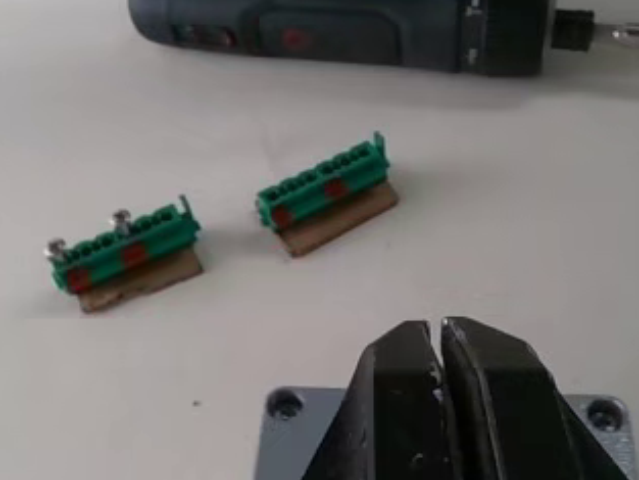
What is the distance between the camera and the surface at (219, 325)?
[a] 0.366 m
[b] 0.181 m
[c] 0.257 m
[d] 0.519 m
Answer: [c]
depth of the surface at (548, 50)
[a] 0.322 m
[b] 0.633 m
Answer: [a]
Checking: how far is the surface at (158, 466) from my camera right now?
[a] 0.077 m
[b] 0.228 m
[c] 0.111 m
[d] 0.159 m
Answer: [b]
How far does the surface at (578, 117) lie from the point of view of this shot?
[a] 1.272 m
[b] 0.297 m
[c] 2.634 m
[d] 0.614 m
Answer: [b]
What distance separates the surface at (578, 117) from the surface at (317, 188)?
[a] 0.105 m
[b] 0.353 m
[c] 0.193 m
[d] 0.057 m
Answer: [a]
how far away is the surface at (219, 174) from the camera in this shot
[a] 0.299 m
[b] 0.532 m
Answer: [a]
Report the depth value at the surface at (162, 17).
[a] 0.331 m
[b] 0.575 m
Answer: [a]
